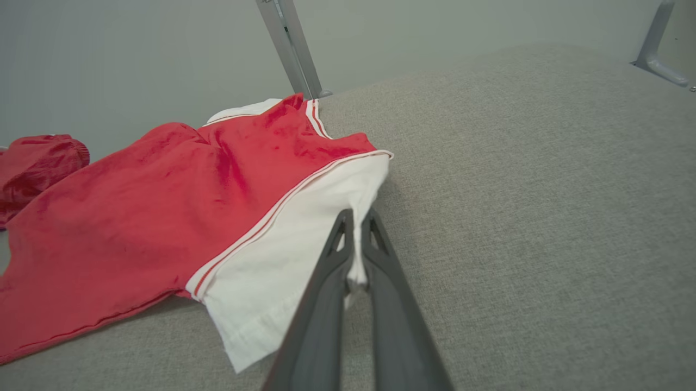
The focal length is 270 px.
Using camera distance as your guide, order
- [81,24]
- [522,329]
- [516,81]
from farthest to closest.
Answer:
[81,24]
[516,81]
[522,329]

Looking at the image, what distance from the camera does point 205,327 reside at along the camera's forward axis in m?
0.169

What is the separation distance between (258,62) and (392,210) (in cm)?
60.1

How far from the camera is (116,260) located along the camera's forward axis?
20.8 cm

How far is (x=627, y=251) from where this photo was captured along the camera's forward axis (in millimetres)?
149

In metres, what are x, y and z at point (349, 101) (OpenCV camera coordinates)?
(0.003, -0.122, 0.352)

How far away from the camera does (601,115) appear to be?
22.8 cm

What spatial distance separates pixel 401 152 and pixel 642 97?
23.5cm

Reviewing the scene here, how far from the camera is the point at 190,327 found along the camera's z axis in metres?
0.173

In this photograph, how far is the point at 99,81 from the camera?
60.8cm

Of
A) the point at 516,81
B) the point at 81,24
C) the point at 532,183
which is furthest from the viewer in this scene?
the point at 81,24

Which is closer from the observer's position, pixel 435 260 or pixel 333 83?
pixel 435 260

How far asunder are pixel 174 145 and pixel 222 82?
1.492 ft

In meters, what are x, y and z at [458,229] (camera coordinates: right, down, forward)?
(0.076, 0.024, 0.181)

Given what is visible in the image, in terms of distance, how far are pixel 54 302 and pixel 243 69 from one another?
1.941 ft

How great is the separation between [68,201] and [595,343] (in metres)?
0.423

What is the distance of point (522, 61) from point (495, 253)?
0.292 meters

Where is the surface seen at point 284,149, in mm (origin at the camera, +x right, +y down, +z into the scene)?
(-60, -43, 254)

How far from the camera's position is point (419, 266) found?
0.170 metres

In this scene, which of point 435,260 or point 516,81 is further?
point 516,81

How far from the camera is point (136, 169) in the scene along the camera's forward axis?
0.270 meters

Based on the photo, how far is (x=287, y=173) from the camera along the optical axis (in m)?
0.227

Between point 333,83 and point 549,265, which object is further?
point 333,83
